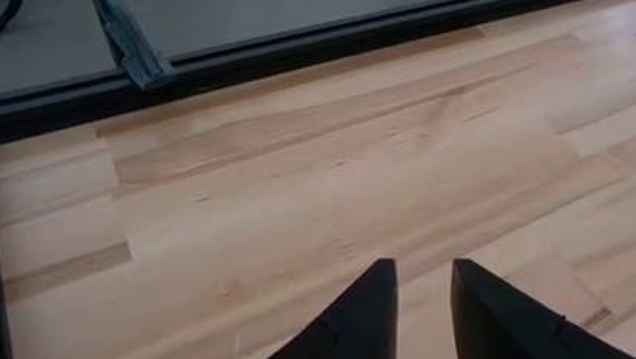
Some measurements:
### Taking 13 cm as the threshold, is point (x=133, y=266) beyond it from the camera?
yes

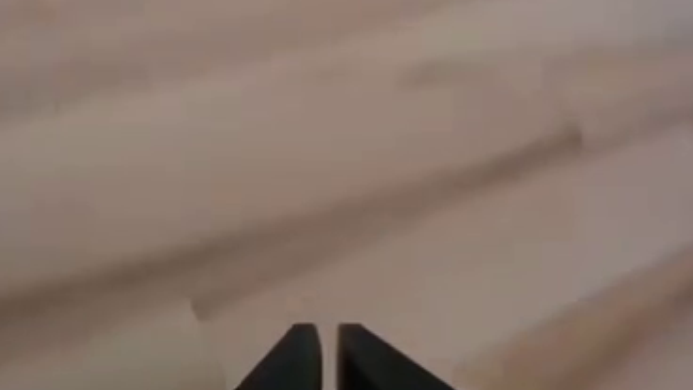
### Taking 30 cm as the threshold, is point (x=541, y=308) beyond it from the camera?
no

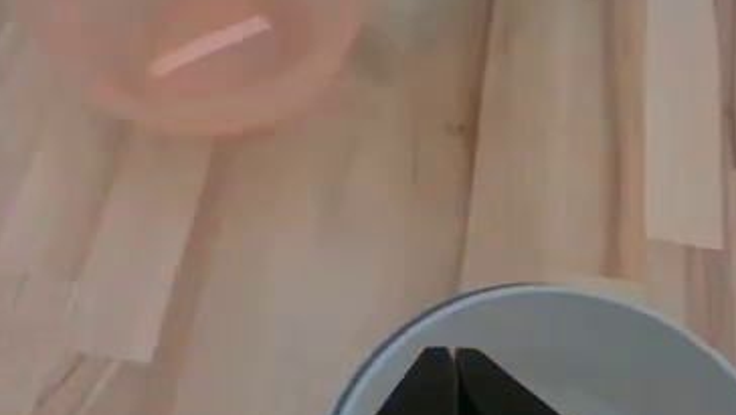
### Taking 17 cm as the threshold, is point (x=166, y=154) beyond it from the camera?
yes

